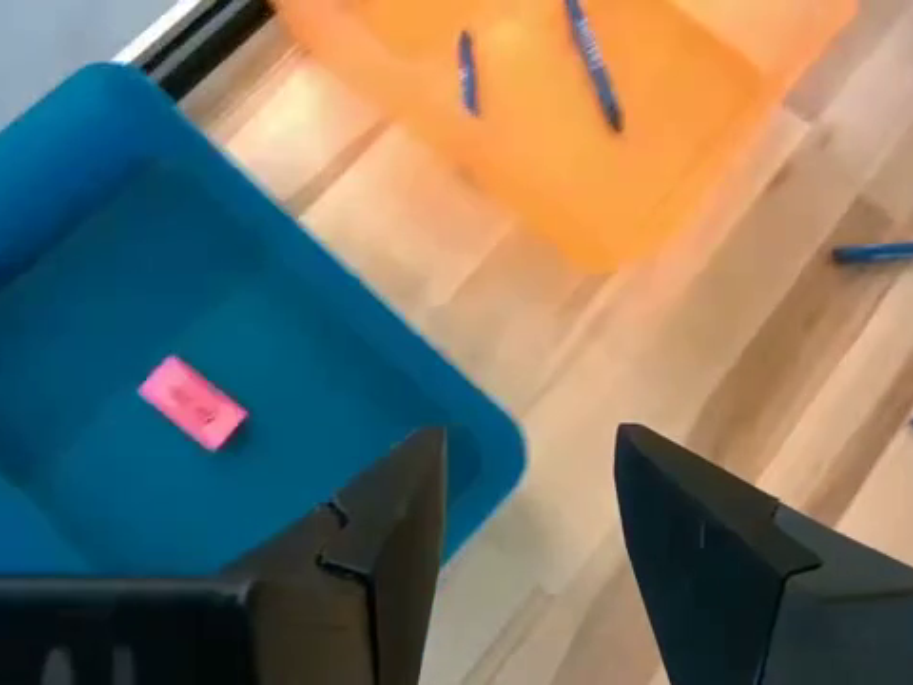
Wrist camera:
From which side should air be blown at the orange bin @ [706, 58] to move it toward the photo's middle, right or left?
right
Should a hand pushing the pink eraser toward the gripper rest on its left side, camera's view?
yes
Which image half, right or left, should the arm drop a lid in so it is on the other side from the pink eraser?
right
